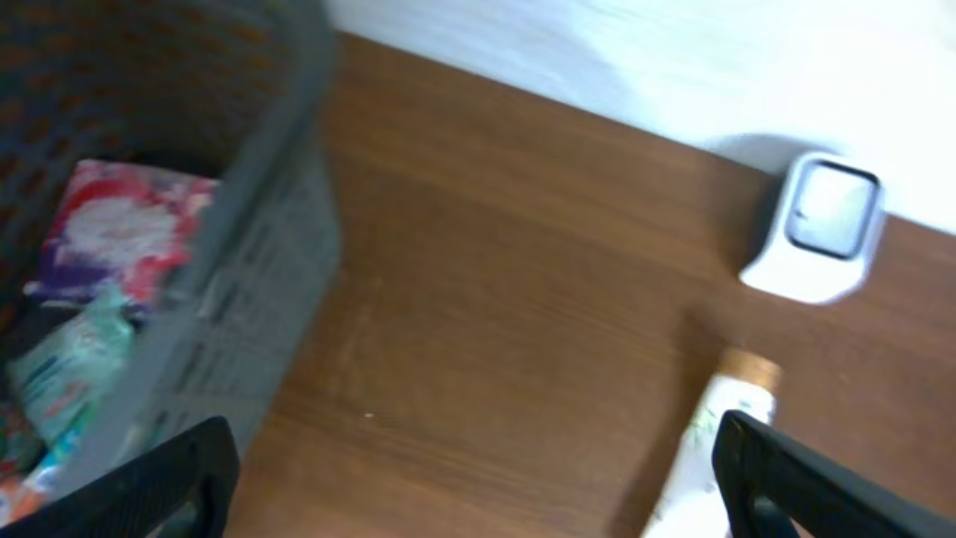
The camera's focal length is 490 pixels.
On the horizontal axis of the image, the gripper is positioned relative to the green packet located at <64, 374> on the right.
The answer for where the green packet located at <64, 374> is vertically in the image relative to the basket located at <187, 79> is down.
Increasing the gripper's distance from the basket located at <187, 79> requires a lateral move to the right.
